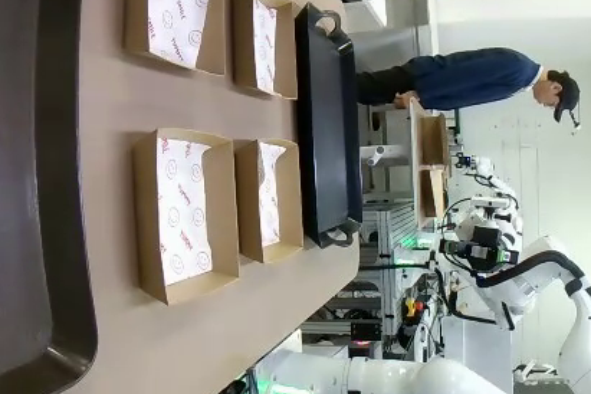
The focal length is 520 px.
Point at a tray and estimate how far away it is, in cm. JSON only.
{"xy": [328, 118], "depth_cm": 91.9}
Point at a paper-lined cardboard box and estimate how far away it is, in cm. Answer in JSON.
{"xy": [249, 164], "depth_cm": 58.2}
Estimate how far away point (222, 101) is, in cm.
56.2
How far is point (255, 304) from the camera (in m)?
0.642
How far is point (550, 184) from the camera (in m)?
4.299
